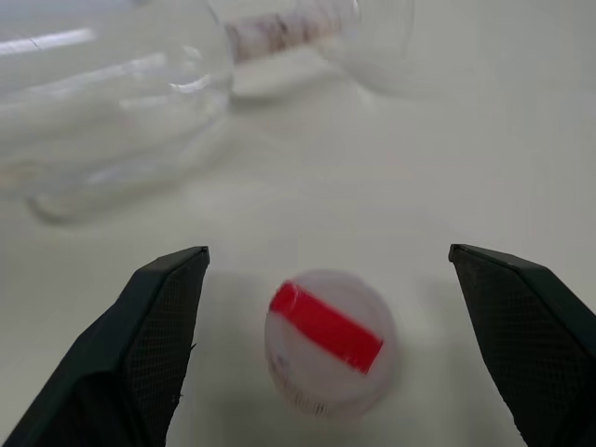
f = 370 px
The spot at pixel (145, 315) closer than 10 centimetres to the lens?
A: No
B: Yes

B: Yes

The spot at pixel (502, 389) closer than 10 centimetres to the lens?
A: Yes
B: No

A: Yes

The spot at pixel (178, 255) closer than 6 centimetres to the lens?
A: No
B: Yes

A: No

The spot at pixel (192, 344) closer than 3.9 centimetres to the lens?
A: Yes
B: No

B: No

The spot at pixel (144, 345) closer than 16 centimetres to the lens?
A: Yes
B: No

A: Yes

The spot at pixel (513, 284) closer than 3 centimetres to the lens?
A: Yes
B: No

B: No

